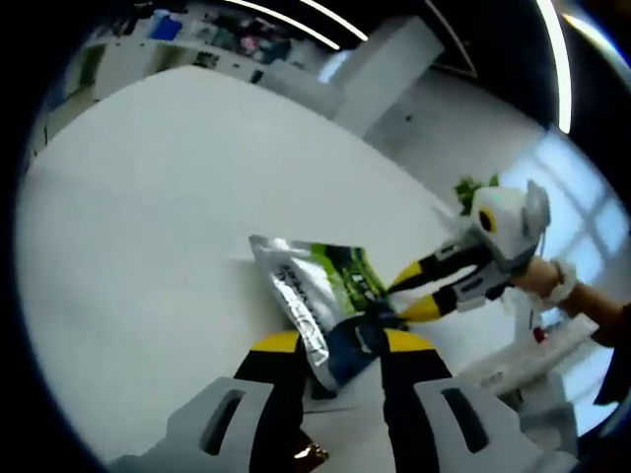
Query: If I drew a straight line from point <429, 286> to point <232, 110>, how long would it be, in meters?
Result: 0.506 meters
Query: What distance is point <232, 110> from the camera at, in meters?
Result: 0.326 meters
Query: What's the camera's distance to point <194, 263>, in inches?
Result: 4.8 inches
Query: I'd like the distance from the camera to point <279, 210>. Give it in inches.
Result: 8.6 inches
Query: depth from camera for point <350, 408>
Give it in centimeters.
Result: 11.5 centimeters
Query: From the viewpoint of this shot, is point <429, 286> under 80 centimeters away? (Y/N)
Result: Y
